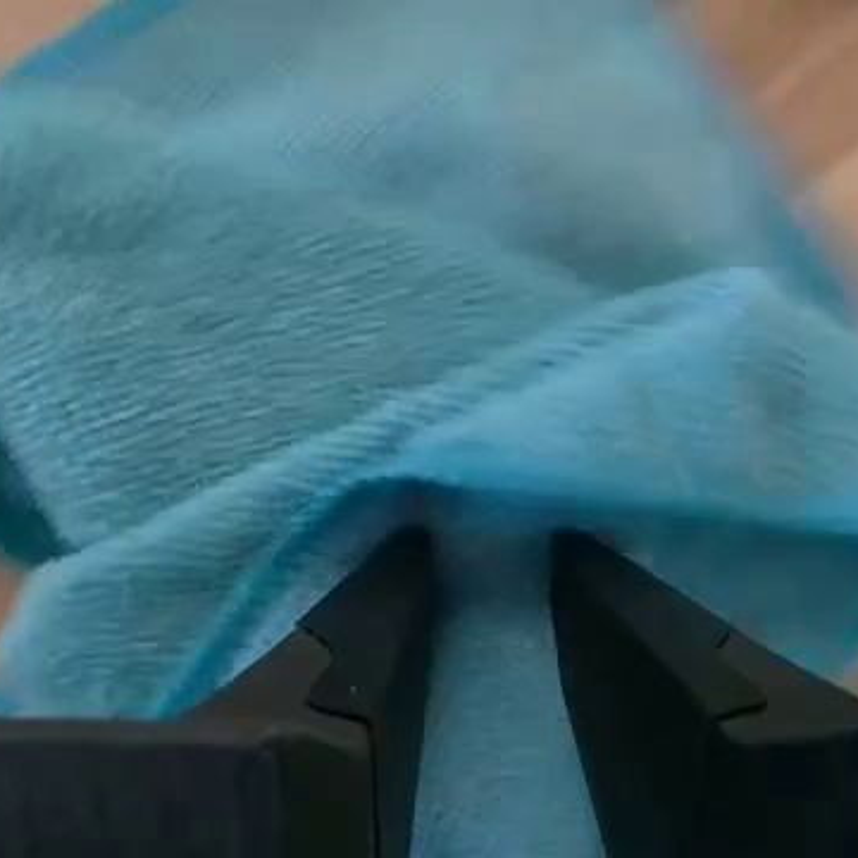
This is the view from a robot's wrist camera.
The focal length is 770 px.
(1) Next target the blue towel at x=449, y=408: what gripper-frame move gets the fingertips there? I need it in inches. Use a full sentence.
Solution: Measured from the fingertips in the gripper frame, the blue towel at x=449, y=408 lies 0.3 inches to the left, 1.0 inches up and 0.0 inches back.
